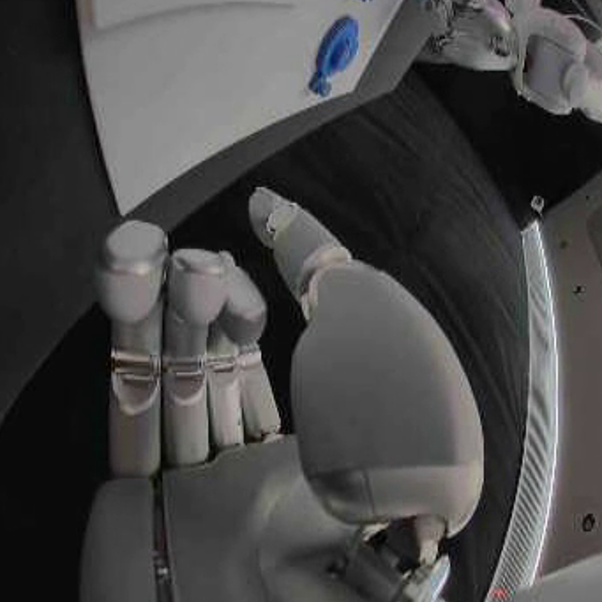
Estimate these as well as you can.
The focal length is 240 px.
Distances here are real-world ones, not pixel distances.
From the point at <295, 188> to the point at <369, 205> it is 35 centimetres.
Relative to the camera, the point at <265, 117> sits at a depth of 21 centimetres.
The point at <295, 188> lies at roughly 87 centimetres from the camera.
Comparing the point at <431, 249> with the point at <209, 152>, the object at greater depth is the point at <431, 249>.
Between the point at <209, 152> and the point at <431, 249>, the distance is 121 centimetres.
